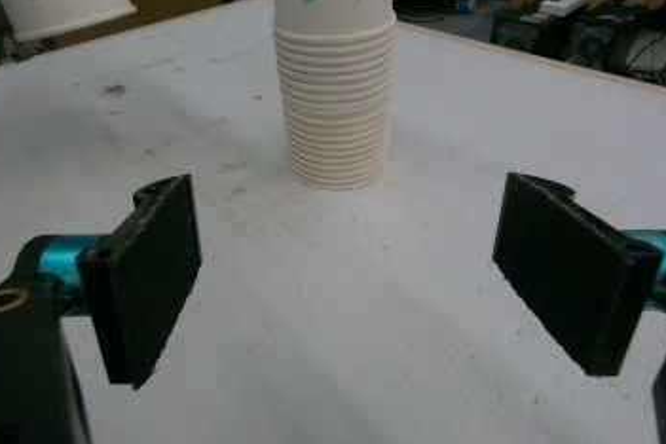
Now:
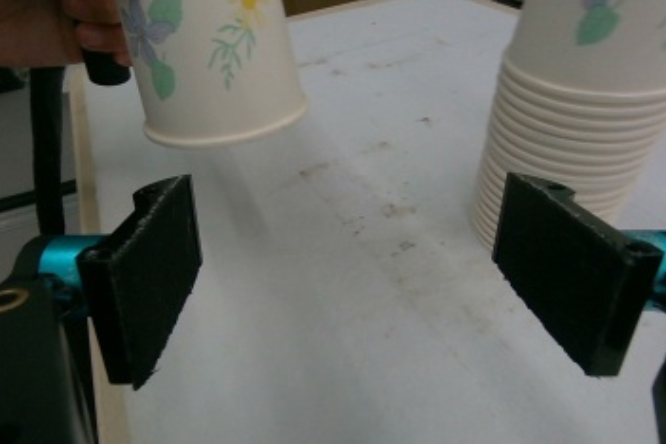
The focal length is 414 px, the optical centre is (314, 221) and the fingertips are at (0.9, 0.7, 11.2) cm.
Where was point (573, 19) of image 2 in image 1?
out of view
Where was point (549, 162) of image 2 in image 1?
[323, 97]
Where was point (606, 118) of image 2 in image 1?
[350, 55]
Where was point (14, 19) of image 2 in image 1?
out of view
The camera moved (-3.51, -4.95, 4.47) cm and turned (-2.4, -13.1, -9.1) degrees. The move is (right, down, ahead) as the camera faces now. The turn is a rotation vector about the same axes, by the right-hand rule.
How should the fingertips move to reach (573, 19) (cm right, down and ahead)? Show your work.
In image 1: out of view, so can't triangulate
Estimated depth ≈ 14.7 cm
Right of the camera = (x - centre x) × depth / focal length = (573 - 314) × 14.7 / 414 = 9.2 cm
Down from the camera = (y - centre y) × depth / focal length = (19 - 221) × 14.7 / 414 = -7.2 cm
From the fingertips = (right, down, depth) - fingertips = (9.2, -7.2, 14.7) - (0.9, 0.7, 11.2) = (8.3, -7.9, 3.5) cm
If I closed now, would that point be between the fingertips? no
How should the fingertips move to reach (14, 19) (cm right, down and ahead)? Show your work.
In image 1: out of view, so can't triangulate
Estimated depth ≈ 21.5 cm
Right of the camera ≈ -15.8 cm
Down from the camera ≈ -10.6 cm
From the fingertips = (right, down, depth) - fingertips = (-15.8, -10.6, 21.5) - (0.9, 0.7, 11.2) = (-16.7, -11.3, 10.3) cm
If I closed now, would that point be between the fingertips? no
